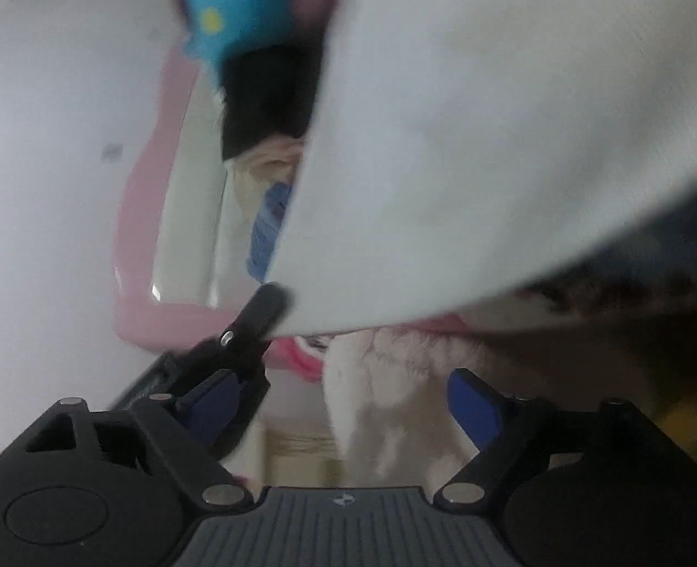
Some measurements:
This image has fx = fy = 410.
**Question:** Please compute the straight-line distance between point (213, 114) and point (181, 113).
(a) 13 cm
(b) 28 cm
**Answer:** a

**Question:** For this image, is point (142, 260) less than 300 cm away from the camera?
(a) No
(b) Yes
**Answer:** b

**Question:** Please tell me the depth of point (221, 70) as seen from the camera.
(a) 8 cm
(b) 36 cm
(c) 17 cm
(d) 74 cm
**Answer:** d

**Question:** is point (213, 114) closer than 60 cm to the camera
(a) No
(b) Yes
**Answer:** a

